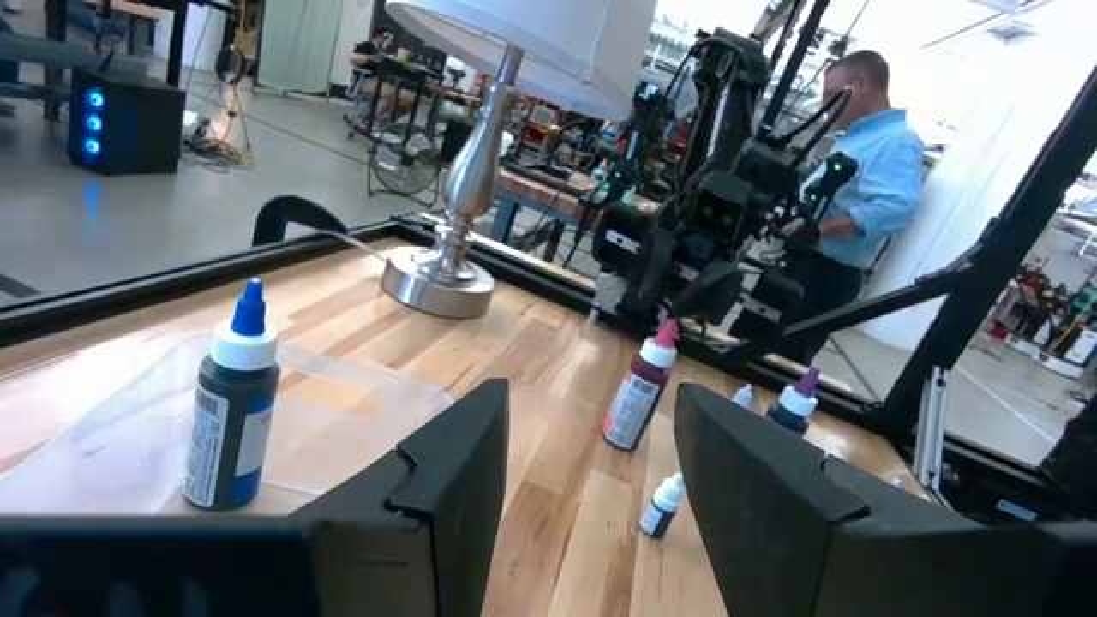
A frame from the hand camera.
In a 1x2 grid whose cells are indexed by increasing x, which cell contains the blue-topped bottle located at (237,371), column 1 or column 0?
column 0
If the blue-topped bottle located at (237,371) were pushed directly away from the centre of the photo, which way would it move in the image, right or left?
left
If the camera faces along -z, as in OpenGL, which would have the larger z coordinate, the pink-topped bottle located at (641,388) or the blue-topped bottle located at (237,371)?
the blue-topped bottle
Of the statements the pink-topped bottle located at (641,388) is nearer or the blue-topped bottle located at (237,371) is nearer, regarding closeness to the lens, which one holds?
the blue-topped bottle is nearer
